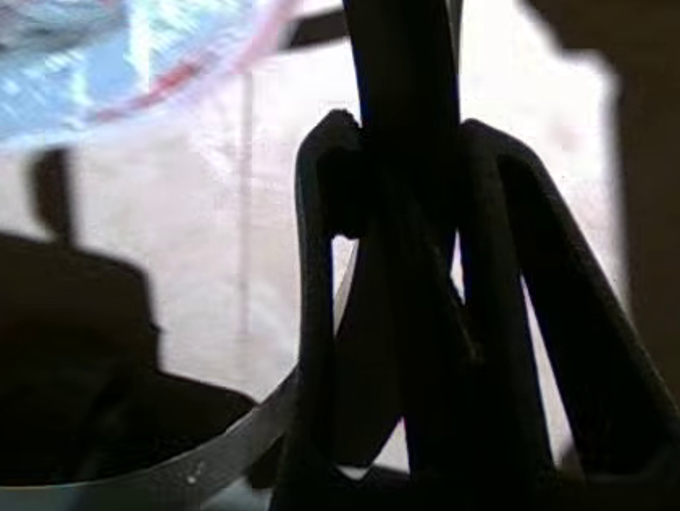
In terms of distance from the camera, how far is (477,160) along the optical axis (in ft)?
0.39

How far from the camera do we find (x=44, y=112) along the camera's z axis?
337 mm

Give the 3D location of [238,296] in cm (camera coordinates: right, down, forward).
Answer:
(-6.6, 2.6, 68.4)

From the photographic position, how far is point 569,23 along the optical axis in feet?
1.86

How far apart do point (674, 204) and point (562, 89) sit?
0.317 feet

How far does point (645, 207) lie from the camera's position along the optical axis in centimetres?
61.0

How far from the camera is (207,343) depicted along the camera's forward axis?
0.71 meters

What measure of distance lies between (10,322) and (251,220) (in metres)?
0.19

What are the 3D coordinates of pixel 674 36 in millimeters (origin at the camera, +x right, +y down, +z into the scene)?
(182, -120, 560)

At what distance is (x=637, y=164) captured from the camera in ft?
1.96

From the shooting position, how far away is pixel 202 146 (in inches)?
25.15

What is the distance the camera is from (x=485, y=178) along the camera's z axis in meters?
0.12

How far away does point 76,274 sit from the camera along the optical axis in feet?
2.28

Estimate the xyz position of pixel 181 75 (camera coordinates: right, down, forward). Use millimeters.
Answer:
(-49, -56, 321)
